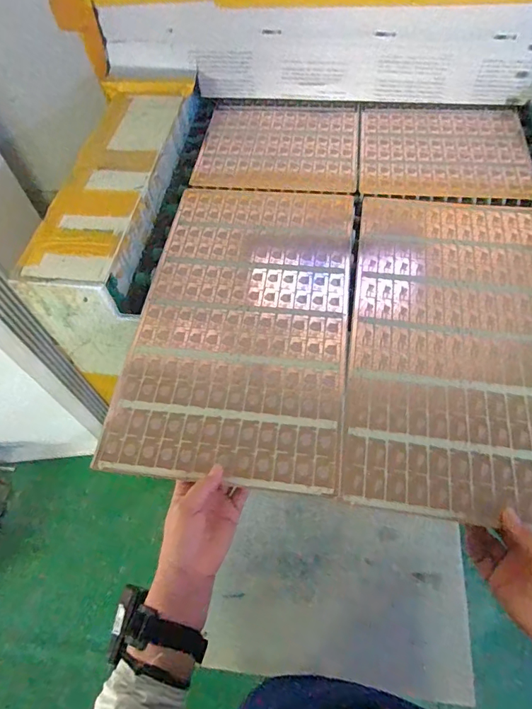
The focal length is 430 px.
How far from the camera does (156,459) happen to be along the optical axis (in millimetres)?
533

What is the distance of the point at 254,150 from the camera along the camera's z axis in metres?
0.863

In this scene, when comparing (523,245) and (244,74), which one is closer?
(523,245)

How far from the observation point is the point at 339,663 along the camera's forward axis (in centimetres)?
84.1

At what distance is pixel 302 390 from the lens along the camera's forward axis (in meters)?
0.572

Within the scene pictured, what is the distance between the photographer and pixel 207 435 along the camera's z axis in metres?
0.546

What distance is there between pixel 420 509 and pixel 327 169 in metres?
0.625

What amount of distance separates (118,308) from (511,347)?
1.881 ft

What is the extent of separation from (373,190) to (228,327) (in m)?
0.391

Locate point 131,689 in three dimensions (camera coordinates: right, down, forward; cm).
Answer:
(-12.3, 30.5, 39.5)

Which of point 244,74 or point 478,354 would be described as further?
point 244,74

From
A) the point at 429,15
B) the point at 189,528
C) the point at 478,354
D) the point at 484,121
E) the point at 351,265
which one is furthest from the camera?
the point at 484,121

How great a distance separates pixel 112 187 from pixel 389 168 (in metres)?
0.501

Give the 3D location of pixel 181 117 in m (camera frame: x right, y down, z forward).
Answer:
(-0.174, -0.488, 0.896)

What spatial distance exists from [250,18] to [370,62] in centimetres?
25.0

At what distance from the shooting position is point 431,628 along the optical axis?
84.8cm

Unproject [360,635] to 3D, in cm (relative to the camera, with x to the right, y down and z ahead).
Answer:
(18.8, 55.8, 86.3)

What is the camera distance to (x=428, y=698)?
79.1cm

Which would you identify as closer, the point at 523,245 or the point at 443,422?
the point at 443,422

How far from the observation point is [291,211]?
760 millimetres

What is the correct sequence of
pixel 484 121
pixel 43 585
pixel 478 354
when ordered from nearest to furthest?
pixel 478 354 < pixel 484 121 < pixel 43 585

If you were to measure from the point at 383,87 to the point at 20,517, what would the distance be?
1.695 metres

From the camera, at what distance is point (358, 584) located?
2.967 feet
